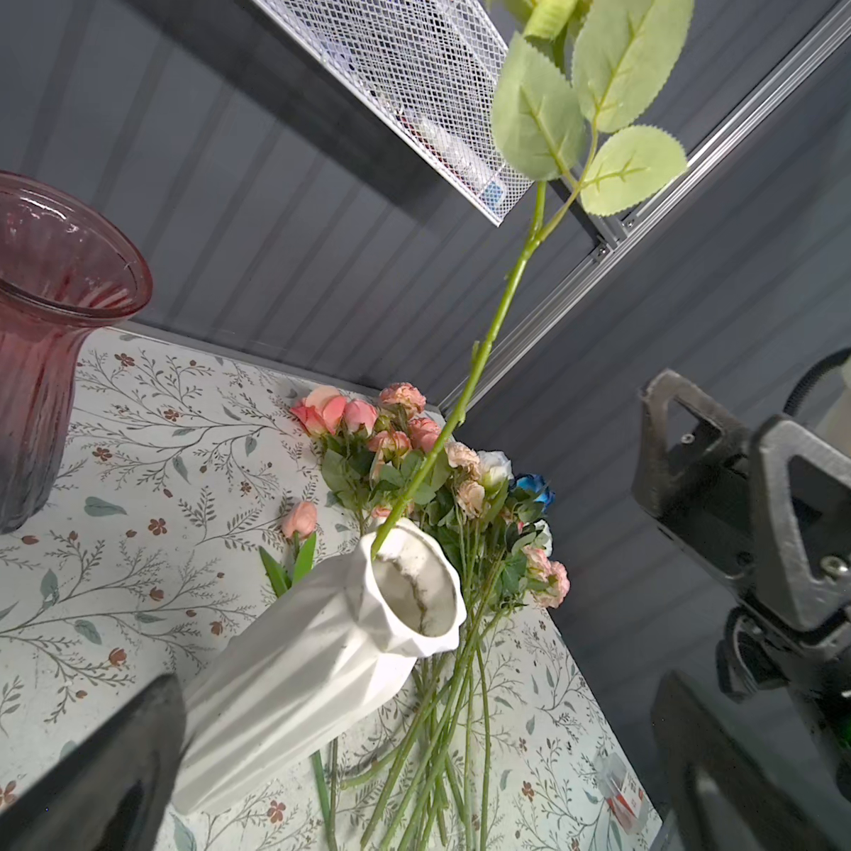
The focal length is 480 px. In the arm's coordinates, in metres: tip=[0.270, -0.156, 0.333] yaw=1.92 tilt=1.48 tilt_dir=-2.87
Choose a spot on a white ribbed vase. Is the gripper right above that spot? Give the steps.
White ribbed vase: pixel (327, 664)
Spot straight below the gripper: below the picture
Offset right in the picture ≈ 0.047 m
Offset up in the picture ≈ 0.087 m
Picture right, in the arm's axes = (cos(yaw), sin(yaw)) = (cos(1.92), sin(1.92)) = (-0.342, 0.940)
Picture up, in the arm's axes = (-sin(yaw), cos(yaw)) = (-0.940, -0.342)
Move = offset right × picture right + offset up × picture up = 0.047 × (-0.342, 0.940) + 0.087 × (-0.940, -0.342) = (-0.098, 0.014) m
Goal = tip + move = (0.270, -0.156) + (-0.098, 0.014) = (0.172, -0.142) m
Distance to move = √((-0.098)² + 0.014²) = 0.099 m
Lined up (within 0.02 m)? 0.099 ≥ 0.02, so no
